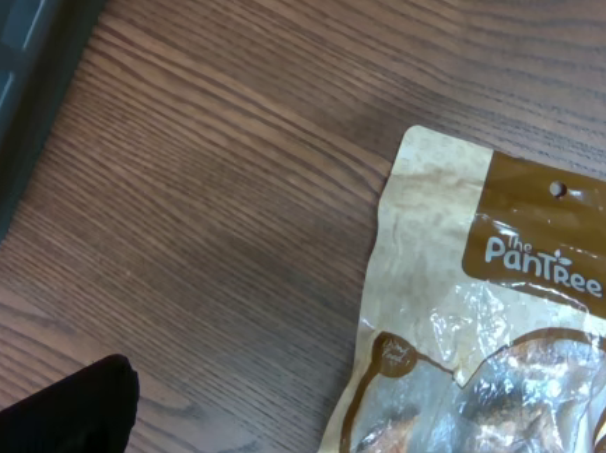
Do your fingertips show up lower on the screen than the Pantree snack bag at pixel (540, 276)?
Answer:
Yes.
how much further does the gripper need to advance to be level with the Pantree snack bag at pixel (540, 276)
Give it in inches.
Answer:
~3.8 inches.
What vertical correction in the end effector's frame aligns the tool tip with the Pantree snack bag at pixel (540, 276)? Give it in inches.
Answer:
1.4 inches down.
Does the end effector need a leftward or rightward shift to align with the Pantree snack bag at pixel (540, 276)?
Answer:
Right.
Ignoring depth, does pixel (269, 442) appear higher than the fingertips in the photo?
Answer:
No.
